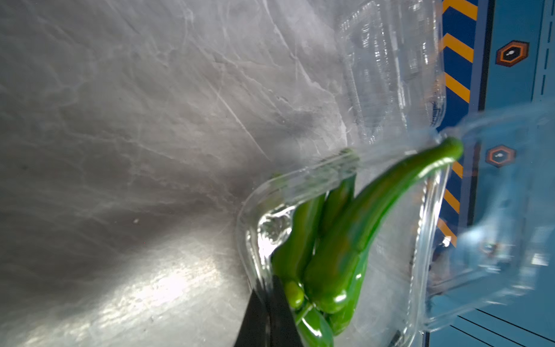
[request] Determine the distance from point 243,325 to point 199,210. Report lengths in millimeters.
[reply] 70
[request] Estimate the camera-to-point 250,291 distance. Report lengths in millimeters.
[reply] 152
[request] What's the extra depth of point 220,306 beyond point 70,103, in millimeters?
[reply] 57
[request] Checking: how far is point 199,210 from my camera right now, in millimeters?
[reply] 120
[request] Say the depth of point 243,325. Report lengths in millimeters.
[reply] 66
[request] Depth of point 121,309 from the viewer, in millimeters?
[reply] 97
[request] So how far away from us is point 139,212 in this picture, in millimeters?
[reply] 99
